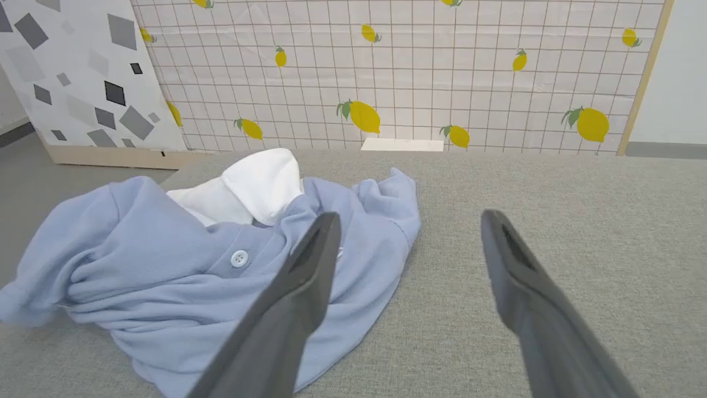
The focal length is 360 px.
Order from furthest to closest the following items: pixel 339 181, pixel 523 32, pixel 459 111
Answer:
1. pixel 459 111
2. pixel 523 32
3. pixel 339 181

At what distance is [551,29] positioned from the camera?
735 mm

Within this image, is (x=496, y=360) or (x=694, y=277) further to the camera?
(x=694, y=277)

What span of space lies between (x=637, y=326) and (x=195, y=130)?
1145 mm

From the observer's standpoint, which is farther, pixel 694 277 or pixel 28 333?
pixel 28 333

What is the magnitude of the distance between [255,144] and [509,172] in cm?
83.2

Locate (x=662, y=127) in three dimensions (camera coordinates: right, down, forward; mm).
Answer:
(905, -211, 946)

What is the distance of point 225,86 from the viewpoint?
100.7 centimetres

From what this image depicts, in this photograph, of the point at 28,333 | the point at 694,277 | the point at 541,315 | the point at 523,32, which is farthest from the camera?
the point at 523,32

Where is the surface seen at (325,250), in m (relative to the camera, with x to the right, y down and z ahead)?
(-0.007, 0.013, 0.094)

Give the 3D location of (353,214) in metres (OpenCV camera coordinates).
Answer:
(0.000, 0.011, 0.288)

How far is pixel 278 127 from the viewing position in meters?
1.044

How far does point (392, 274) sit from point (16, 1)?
4.297 feet

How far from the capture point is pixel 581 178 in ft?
1.172

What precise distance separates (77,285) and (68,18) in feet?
3.496

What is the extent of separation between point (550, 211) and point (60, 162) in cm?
156.1

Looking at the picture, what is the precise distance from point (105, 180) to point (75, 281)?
1.130 metres

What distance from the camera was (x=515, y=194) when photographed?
34.3cm

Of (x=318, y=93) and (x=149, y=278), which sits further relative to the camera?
(x=318, y=93)

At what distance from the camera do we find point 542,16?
72.8 centimetres

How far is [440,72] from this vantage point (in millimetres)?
849

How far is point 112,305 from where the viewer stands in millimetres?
247

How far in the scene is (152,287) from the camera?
24.6 cm
